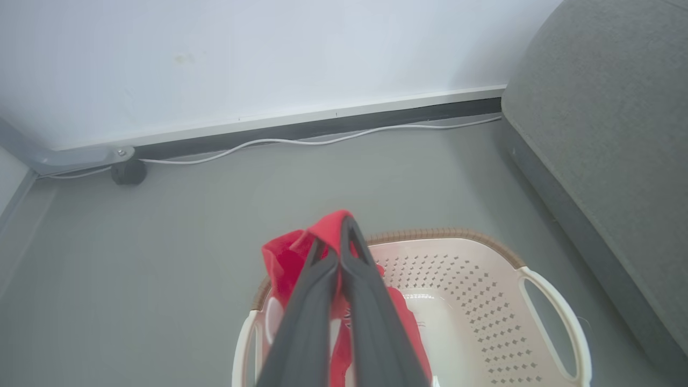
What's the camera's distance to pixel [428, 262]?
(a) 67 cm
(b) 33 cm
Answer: b
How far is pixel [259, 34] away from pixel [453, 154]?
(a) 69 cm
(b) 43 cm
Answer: b
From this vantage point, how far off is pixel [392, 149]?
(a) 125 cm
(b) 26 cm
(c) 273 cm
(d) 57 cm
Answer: d
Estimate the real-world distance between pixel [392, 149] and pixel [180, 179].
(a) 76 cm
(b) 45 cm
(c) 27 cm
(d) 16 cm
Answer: b
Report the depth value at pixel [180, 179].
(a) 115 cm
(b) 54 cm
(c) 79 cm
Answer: b
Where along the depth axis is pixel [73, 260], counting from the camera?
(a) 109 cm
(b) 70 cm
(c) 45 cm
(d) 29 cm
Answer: c
